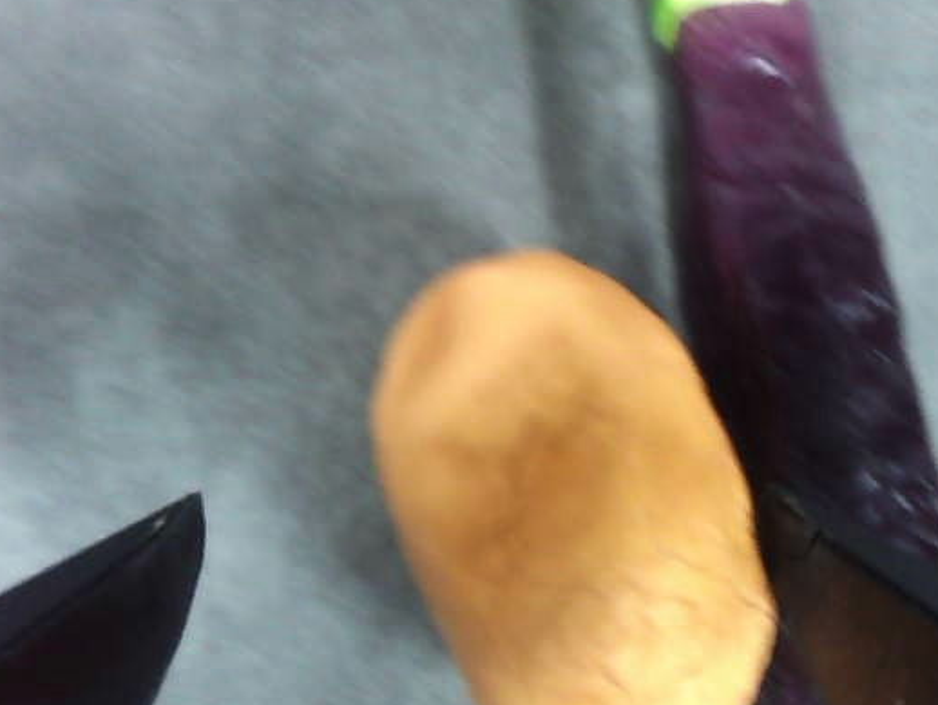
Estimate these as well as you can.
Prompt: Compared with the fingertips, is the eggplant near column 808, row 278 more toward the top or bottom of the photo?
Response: Top.

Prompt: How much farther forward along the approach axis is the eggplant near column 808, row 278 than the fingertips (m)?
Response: 0.028 metres.

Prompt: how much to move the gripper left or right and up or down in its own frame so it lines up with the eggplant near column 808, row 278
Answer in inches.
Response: 2.3 inches right, then 1.3 inches up.

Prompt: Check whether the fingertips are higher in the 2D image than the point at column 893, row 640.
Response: Yes.

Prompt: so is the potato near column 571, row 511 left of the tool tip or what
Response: No.

